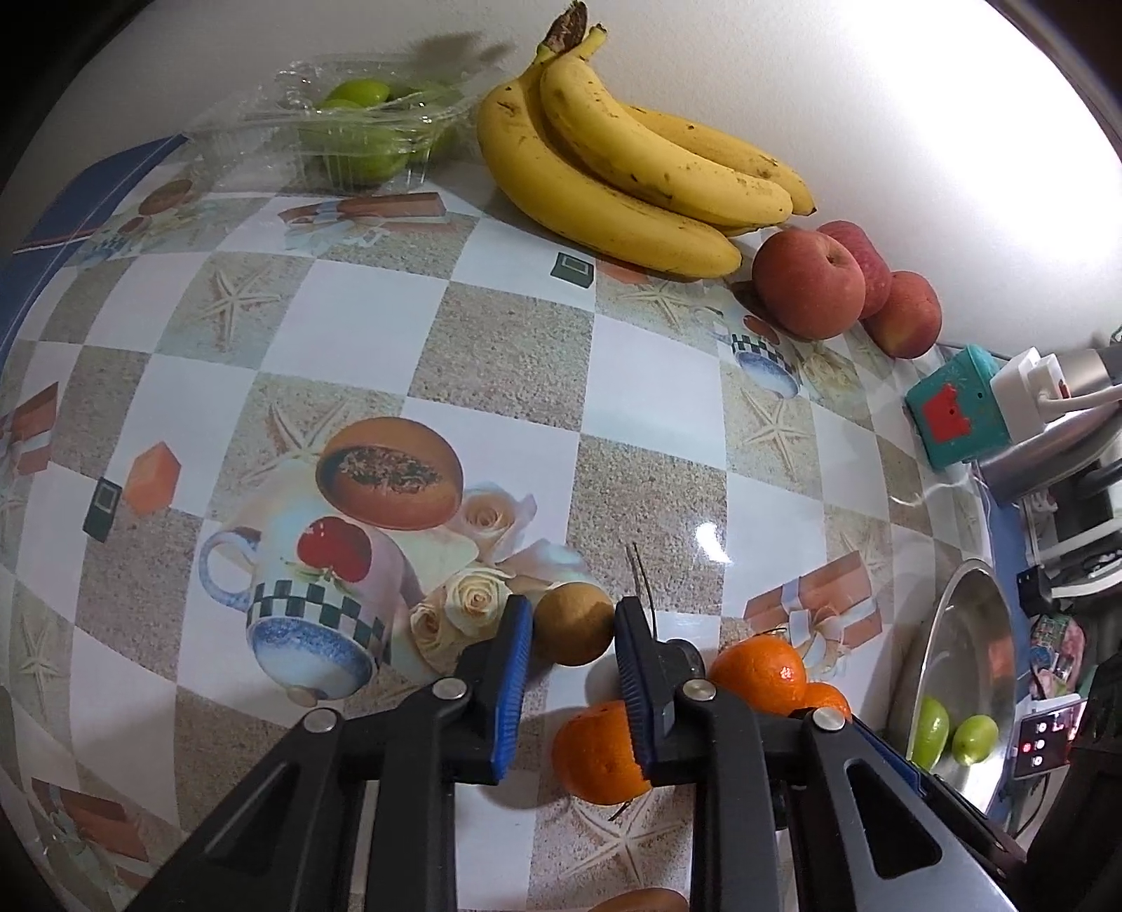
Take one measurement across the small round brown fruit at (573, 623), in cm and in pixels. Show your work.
Real size: about 2.6 cm
Opposite edges: (573, 582), (573, 666)
Size in pixels = 666 - 582 = 84 px
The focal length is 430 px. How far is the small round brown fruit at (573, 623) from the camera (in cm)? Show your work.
Depth = focal length * real size / size in pixels = 430 * 2.6 / 84 = 13.3 cm
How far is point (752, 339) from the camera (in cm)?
21.7
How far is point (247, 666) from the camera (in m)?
0.105
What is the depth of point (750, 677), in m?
0.124
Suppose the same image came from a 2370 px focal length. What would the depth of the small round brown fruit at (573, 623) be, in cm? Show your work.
Depth = focal length * real size / size in pixels = 2370 * 2.6 / 84 = 73.4 cm
